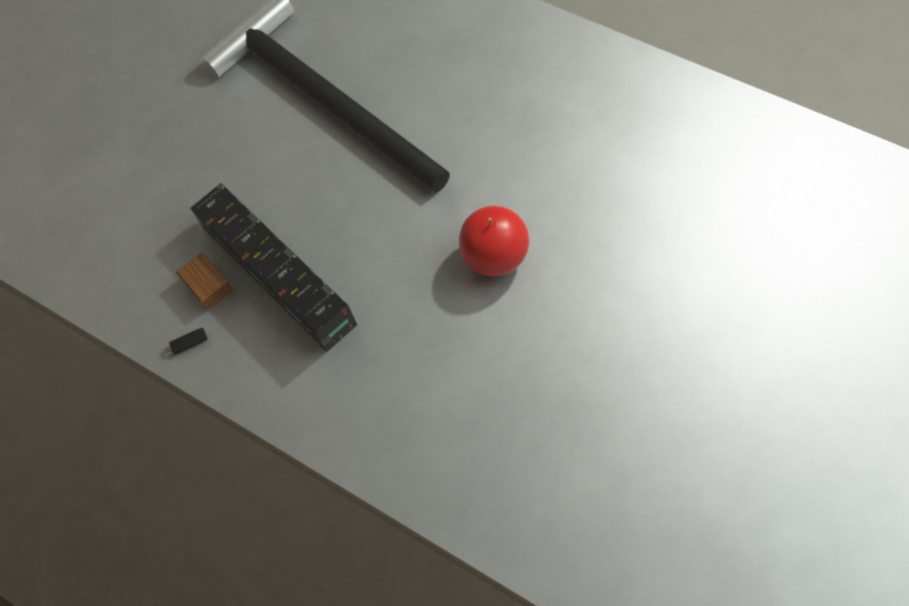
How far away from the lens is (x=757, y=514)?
36.09 inches

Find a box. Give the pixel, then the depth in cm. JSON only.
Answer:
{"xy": [275, 267], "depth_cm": 102.3}

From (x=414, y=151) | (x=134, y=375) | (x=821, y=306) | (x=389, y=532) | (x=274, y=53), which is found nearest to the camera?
(x=821, y=306)

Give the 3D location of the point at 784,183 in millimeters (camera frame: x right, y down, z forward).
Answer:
(309, -112, 1048)

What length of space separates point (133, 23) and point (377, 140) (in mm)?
341

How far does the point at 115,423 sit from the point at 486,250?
93.0cm

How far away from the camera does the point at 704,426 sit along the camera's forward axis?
955 millimetres

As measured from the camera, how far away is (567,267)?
103.6cm

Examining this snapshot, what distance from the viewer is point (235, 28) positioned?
1178 mm

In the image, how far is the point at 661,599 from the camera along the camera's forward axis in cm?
89.6

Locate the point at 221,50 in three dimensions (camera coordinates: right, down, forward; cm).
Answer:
(-24.3, -26.3, 116.4)

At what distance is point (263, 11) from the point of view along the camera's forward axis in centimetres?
118.0

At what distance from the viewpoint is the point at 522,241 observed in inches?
39.48

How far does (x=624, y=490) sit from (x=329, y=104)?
0.483 m

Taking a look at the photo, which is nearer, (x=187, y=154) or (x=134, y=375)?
(x=187, y=154)

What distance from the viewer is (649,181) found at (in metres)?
1.066

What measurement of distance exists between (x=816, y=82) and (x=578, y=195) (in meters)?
0.932

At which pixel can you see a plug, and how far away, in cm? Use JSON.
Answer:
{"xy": [186, 342], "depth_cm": 104.1}

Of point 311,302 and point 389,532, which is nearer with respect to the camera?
point 311,302
